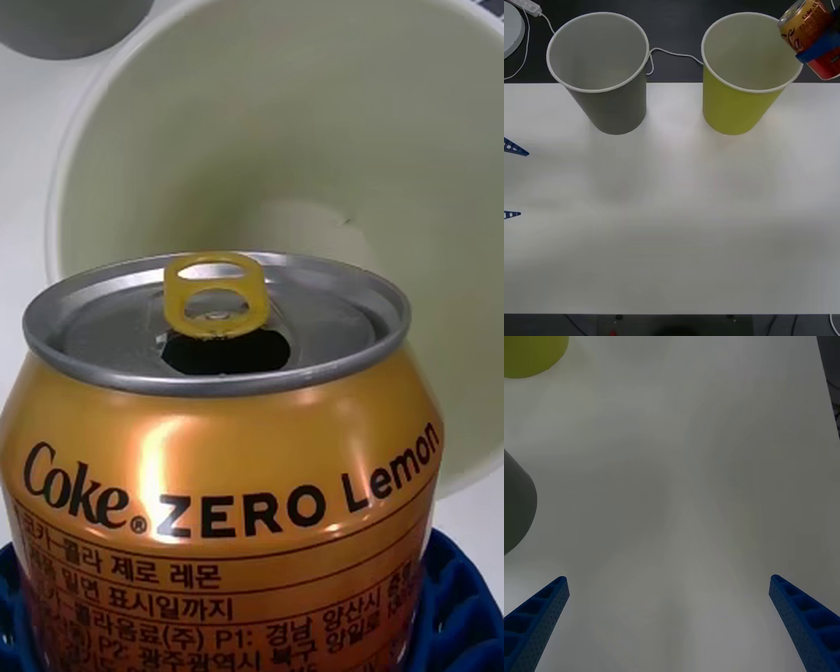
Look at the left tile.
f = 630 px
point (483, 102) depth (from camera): 25.7 cm
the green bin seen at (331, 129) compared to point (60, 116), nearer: The green bin seen at (331, 129)
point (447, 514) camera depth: 44.7 cm
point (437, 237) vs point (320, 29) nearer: Point (320, 29)
